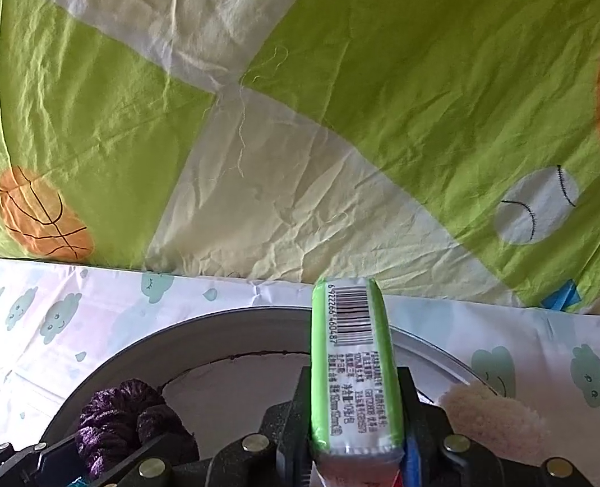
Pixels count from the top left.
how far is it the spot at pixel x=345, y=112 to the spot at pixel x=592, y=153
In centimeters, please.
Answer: about 17.0 centimeters
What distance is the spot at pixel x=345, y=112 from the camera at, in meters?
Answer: about 0.207 meters
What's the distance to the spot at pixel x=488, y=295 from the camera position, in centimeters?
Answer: about 26.0 centimeters
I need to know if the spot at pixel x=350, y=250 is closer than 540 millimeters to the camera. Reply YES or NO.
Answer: YES
